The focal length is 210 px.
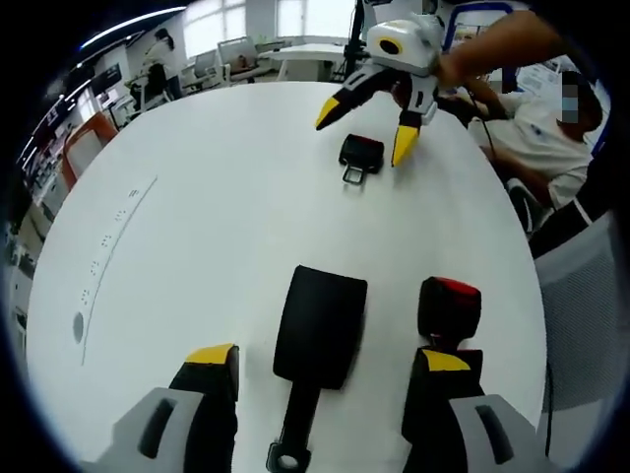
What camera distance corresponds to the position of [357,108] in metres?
0.33

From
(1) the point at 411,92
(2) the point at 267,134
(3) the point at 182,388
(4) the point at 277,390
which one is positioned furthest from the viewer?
(2) the point at 267,134

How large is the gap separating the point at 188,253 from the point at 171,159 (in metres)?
0.19

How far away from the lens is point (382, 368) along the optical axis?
0.421 feet

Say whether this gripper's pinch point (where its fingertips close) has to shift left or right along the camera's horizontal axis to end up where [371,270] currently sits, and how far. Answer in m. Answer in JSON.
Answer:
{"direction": "right", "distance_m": 0.035}

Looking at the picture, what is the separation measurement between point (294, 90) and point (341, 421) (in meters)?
0.57

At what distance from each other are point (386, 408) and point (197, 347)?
0.14m

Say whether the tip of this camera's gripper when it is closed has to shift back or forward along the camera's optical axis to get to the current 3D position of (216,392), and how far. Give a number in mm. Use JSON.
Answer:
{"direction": "back", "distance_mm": 56}

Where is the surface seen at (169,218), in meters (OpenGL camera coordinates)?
(-0.164, 0.037, -0.176)

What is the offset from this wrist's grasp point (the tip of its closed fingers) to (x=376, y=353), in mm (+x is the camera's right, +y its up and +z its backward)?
(34, -12, -18)

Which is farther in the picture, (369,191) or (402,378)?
(369,191)

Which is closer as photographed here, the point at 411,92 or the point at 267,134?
the point at 411,92

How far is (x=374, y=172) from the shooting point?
227 millimetres

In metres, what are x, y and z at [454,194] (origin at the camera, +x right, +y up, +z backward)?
(0.171, 0.077, -0.227)

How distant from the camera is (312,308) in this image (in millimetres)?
120

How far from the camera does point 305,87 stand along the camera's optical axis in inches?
15.61

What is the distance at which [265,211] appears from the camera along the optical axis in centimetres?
18.7

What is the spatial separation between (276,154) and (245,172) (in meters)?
0.05

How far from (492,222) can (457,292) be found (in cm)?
17.2

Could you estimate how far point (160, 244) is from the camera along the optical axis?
0.16m

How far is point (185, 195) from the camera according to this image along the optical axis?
0.630 ft

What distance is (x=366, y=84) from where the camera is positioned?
18.9cm

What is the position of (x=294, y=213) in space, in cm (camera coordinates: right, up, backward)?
(-2.7, 3.7, -18.7)

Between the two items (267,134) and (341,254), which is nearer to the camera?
(341,254)

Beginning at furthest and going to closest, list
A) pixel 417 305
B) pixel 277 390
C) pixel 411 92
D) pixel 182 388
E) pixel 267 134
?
pixel 267 134 > pixel 411 92 > pixel 417 305 > pixel 277 390 > pixel 182 388

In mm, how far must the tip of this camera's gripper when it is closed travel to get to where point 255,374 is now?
56

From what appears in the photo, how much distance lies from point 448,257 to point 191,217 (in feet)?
0.85
